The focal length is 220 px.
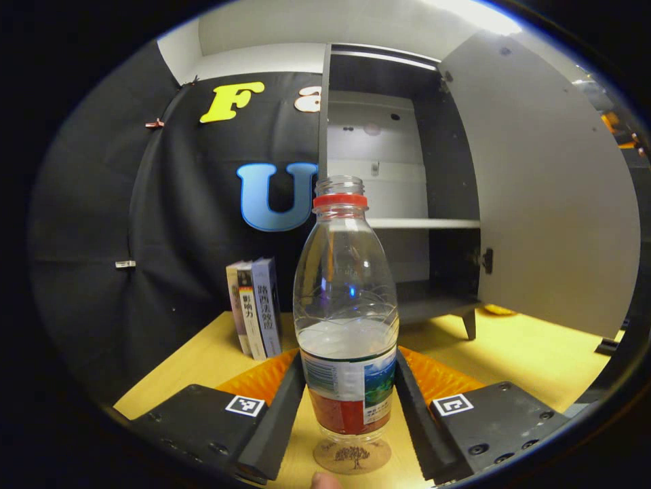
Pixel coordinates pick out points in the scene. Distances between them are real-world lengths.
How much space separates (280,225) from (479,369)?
79.1 centimetres

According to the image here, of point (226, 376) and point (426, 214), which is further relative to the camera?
point (426, 214)

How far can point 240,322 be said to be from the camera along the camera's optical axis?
439 mm

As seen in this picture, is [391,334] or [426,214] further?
[426,214]

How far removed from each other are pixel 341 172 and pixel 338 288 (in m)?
0.61

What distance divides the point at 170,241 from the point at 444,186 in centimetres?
103.0

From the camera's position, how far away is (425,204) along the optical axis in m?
0.66

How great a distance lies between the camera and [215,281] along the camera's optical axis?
776mm

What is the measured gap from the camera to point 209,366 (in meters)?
0.37

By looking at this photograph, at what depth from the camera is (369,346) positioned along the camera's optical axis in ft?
0.30

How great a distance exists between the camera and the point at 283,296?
81.1 centimetres

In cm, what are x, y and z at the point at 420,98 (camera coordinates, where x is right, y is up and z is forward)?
(34.2, 64.4, 58.9)

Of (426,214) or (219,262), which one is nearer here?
(426,214)

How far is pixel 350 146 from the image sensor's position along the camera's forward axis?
648mm

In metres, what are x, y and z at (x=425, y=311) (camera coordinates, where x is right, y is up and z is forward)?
(0.202, -0.156, 0.389)

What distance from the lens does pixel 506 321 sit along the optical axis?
1.489 feet

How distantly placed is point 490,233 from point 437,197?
0.27 metres

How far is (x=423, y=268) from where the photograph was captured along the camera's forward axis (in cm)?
63.8

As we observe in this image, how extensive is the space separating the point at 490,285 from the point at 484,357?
7.66 inches

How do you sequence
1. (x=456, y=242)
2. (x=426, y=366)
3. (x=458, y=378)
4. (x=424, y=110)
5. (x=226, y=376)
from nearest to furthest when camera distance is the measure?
(x=458, y=378) < (x=426, y=366) < (x=226, y=376) < (x=456, y=242) < (x=424, y=110)

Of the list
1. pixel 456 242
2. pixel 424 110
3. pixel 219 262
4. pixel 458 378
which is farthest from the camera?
pixel 219 262

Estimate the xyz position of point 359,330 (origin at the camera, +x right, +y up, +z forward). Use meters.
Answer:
(0.015, -0.045, 0.093)

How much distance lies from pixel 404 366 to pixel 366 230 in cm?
9.1
